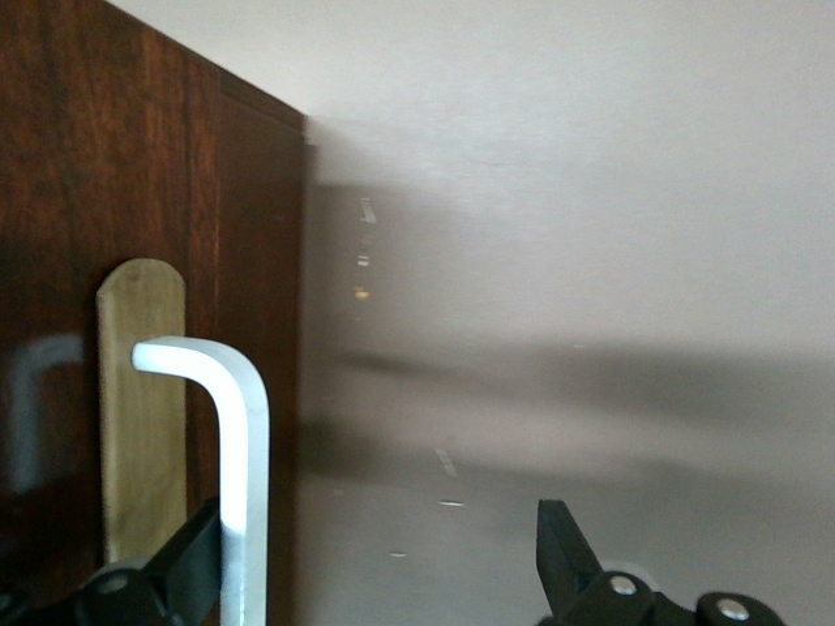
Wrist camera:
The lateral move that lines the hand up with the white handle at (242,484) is 1.5 in to the left.
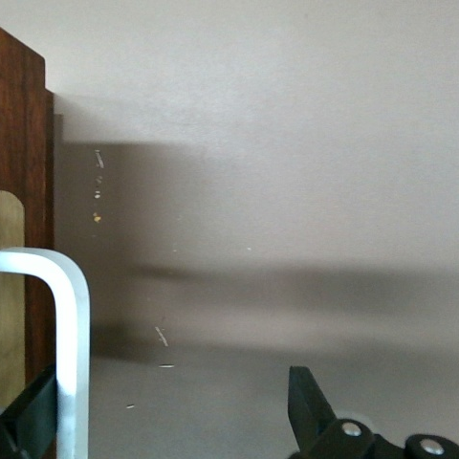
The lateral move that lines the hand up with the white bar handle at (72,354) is 1.5 in to the left.
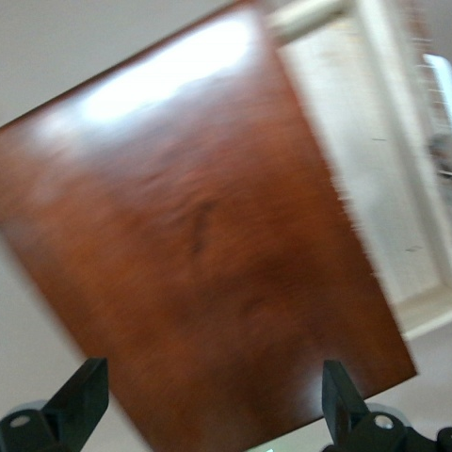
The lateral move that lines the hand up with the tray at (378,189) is 6.0 in to the right.
